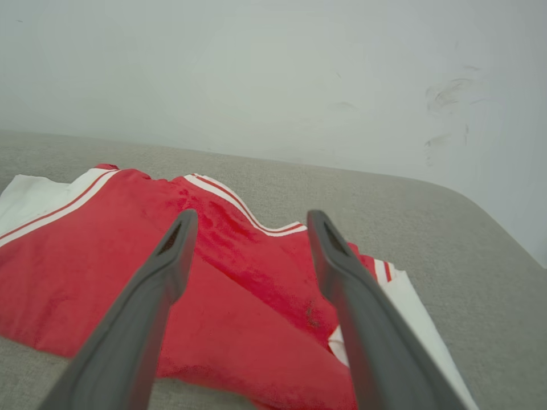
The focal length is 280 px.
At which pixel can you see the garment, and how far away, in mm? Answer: (114,257), 181 mm
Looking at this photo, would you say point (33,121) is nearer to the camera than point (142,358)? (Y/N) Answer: N
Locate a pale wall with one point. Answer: (250,74)
